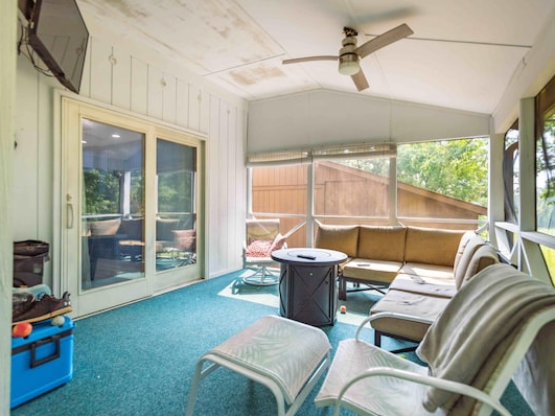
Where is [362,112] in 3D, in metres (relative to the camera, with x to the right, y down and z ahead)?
(1.32, -1.49, 4.25)

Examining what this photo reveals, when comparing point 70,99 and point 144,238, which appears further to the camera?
point 144,238

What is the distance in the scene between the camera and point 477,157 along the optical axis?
3.69m

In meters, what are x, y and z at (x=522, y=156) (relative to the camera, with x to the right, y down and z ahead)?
(2.03, -0.43, 2.22)

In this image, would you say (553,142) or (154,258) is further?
(154,258)

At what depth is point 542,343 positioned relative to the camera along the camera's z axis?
0.88 m

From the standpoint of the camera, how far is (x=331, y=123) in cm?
449

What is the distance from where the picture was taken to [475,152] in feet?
12.1

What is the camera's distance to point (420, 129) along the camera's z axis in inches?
153

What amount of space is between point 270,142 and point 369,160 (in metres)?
1.78

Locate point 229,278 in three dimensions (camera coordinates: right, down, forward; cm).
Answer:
(-74, 110, 437)

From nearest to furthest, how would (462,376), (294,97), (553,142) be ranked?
(462,376)
(553,142)
(294,97)

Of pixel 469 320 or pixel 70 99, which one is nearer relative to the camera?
pixel 469 320

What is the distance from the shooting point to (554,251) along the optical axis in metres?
1.84

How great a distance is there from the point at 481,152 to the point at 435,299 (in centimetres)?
254

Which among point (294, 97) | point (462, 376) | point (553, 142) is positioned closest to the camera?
point (462, 376)

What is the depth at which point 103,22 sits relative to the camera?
2.88 m

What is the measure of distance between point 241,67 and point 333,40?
1.50 meters

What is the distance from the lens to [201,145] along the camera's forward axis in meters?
4.26

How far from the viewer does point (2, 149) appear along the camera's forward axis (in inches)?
50.1

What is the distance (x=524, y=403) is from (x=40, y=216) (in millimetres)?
3955

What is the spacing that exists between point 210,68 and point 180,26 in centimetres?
95

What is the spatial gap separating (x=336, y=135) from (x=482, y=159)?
206 cm
